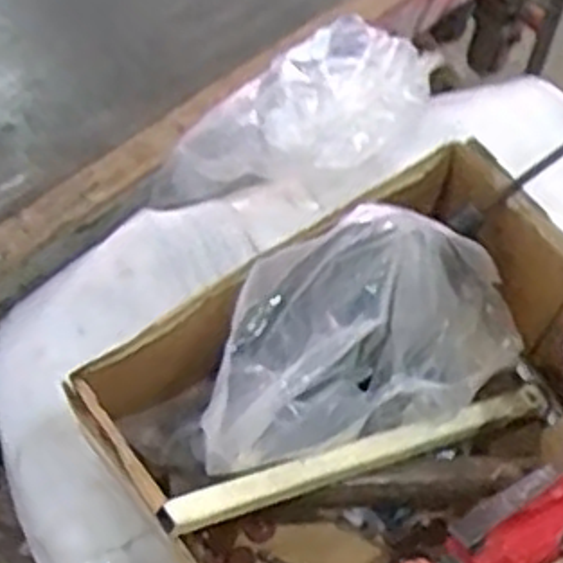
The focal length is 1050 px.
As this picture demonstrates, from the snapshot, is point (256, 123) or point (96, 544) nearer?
point (96, 544)

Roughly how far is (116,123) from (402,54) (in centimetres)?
23.7

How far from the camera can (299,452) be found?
61.3cm

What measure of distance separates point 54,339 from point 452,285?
0.303 metres

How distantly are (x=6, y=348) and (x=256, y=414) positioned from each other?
0.901 feet

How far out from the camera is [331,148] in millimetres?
787

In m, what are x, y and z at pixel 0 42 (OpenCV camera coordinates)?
(-0.242, -0.205, 0.929)

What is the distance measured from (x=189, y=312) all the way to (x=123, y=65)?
1.138 ft

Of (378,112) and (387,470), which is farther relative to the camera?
(378,112)

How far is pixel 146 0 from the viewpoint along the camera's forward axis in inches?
40.56

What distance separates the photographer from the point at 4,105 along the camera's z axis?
0.892 m

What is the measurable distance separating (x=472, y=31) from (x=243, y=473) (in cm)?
101.9

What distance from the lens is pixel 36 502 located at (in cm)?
72.9

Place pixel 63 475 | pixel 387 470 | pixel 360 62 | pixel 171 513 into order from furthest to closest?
1. pixel 360 62
2. pixel 63 475
3. pixel 387 470
4. pixel 171 513

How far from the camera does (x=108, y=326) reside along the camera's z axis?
0.789 m

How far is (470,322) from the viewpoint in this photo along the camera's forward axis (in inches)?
27.08

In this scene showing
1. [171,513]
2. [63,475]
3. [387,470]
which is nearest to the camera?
[171,513]

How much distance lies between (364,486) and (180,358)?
0.144m

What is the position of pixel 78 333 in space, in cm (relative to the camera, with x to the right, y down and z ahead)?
(-15.2, 3.9, 78.8)

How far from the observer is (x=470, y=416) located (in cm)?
69.0

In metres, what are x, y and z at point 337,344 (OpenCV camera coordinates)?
(0.033, 0.037, 0.613)

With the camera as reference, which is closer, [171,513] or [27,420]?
[171,513]

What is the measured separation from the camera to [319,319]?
0.638 meters
